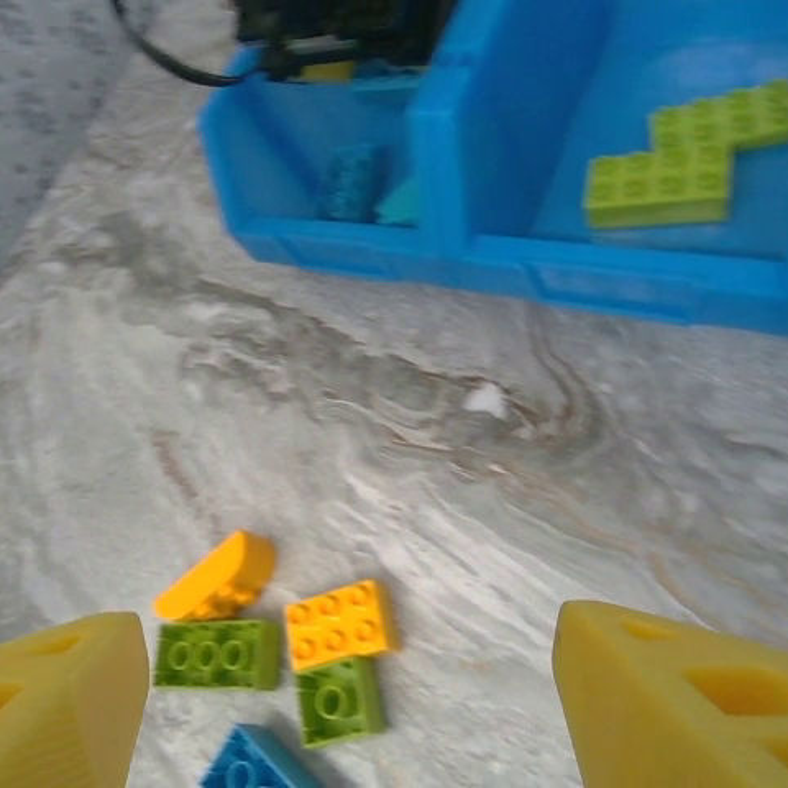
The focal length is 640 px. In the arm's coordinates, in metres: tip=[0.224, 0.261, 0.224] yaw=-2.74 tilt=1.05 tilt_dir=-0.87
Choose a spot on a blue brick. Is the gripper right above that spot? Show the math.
Blue brick: at (253, 759)
Spot straight below the gripper: (590, 719)
Error right in the image: about -0.149 m
Error up in the image: about -0.011 m
Image right, in the arm's axes = (cos(yaw), sin(yaw)) = (cos(-2.74), sin(-2.74)) = (-0.920, -0.391)
Image up, in the arm's axes = (-sin(yaw), cos(yaw)) = (0.391, -0.920)
Move = error right * image right + error up * image up = -0.149 * (-0.920, -0.391) + (-0.011) * (0.391, -0.920) = (0.133, 0.068) m
Goal = tip + move = (0.224, 0.261) + (0.133, 0.068) = (0.357, 0.329) m
Length of the move = sqrt(0.133^2 + 0.068^2) = 0.149 m
Lined up (within 0.02 m)? 0.149 >= 0.02, so no
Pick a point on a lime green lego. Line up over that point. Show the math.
Lime green lego: at (665, 187)
Spot straight below the gripper: (590, 719)
Error right in the image: about 0.086 m
Error up in the image: about 0.222 m
Image right, in the arm's axes = (cos(yaw), sin(yaw)) = (cos(-2.74), sin(-2.74)) = (-0.920, -0.391)
Image up, in the arm's axes = (-sin(yaw), cos(yaw)) = (0.391, -0.920)
Move = error right * image right + error up * image up = 0.086 * (-0.920, -0.391) + 0.222 * (0.391, -0.920) = (0.008, -0.238) m
Goal = tip + move = (0.224, 0.261) + (0.008, -0.238) = (0.232, 0.023) m
Length of the move = sqrt(0.008^2 + (-0.238)^2) = 0.238 m
Lined up before the move (within 0.02 m)? 0.238 >= 0.02, so no
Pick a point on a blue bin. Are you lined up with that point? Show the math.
Blue bin: at (534, 89)
Spot straight below the gripper: (590, 719)
Error right in the image: about 0.041 m (measured in the arm's xy plane; from this camera angle, the point appears left of the landing spot)
Error up in the image: about 0.289 m
Image right, in the arm's axes = (cos(yaw), sin(yaw)) = (cos(-2.74), sin(-2.74)) = (-0.920, -0.391)
Image up, in the arm's axes = (-sin(yaw), cos(yaw)) = (0.391, -0.920)
Move = error right * image right + error up * image up = 0.041 * (-0.920, -0.391) + 0.289 * (0.391, -0.920) = (0.075, -0.282) m
Goal = tip + move = (0.224, 0.261) + (0.075, -0.282) = (0.299, -0.021) m
Length of the move = sqrt(0.075^2 + (-0.282)^2) = 0.292 m
Lined up (within 0.02 m)? 0.292 >= 0.02, so no
